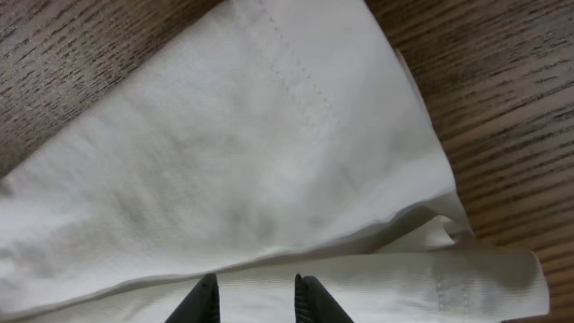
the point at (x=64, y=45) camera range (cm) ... 10
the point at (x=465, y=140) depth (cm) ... 11
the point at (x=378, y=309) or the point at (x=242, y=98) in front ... point at (x=242, y=98)
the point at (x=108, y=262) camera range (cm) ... 14
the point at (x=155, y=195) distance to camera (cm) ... 12
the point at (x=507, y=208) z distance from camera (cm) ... 12
